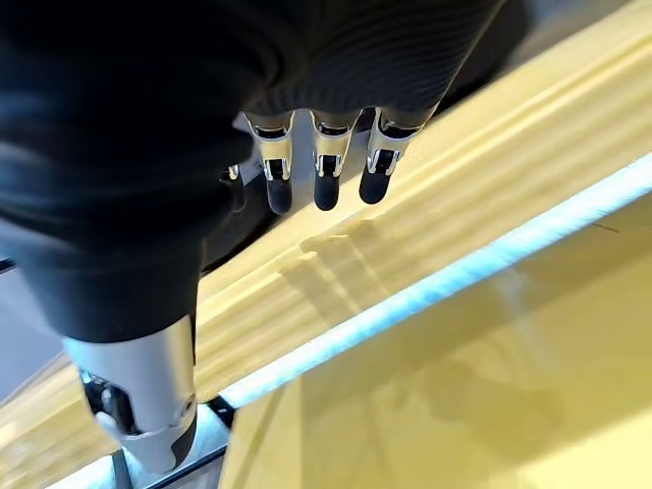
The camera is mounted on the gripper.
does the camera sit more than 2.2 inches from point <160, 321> Yes.
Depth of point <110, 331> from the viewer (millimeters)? About 69 millimeters.
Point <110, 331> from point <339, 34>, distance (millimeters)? About 76 millimeters.
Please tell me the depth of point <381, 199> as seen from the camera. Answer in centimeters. About 16.3 centimeters.
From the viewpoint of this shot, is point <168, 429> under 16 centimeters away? Yes.
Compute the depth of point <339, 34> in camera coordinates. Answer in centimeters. About 6.2 centimeters.
